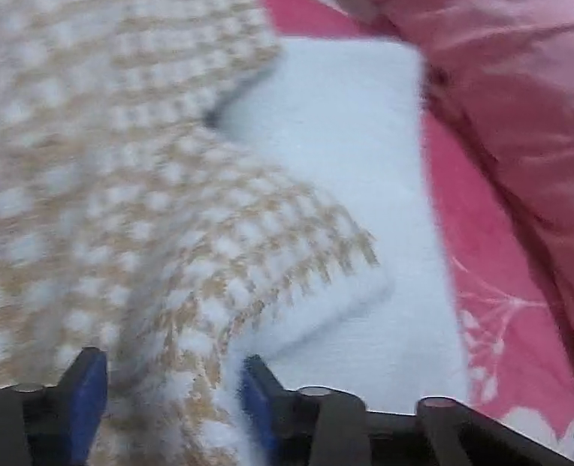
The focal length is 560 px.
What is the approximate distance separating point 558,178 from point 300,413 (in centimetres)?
35.9

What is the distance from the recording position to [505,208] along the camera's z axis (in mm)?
450

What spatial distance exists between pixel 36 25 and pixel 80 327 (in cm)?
9.6

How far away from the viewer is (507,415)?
14.19 inches

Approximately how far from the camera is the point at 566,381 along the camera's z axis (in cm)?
41.5

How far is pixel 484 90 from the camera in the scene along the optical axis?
1.330 ft

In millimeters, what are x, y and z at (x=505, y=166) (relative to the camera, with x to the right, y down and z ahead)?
(177, -52, 427)

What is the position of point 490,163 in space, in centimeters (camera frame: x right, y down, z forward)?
(17.3, -5.7, 45.4)

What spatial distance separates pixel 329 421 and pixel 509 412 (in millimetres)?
323

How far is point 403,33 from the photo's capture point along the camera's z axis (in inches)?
17.93

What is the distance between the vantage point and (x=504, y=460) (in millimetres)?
82

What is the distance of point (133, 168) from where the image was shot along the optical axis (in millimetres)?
161

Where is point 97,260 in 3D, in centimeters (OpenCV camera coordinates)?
(-5.0, 0.7, 14.4)

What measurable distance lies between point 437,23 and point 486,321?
0.736ft

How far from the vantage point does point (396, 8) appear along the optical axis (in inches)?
17.30

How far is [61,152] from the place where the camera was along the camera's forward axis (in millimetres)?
151
